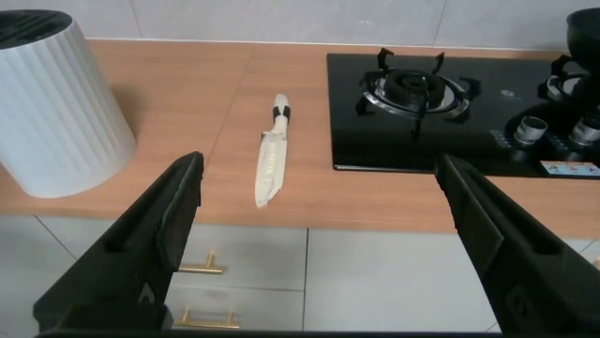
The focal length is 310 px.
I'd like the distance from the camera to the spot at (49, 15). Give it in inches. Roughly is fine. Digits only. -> 15
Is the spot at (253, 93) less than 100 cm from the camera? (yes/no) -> Yes
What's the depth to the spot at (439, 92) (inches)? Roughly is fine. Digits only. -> 24
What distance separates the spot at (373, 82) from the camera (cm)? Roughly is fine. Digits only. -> 64
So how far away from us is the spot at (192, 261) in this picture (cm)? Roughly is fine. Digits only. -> 54
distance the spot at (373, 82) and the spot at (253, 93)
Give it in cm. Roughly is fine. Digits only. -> 25
